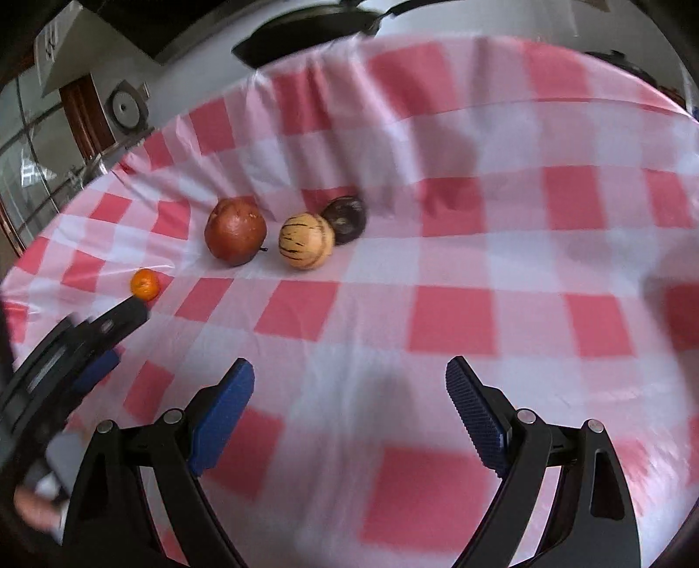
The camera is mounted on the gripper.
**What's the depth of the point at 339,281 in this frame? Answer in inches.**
about 8.4 in

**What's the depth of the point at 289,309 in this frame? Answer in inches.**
about 8.0 in

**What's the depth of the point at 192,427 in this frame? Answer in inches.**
about 2.5 in

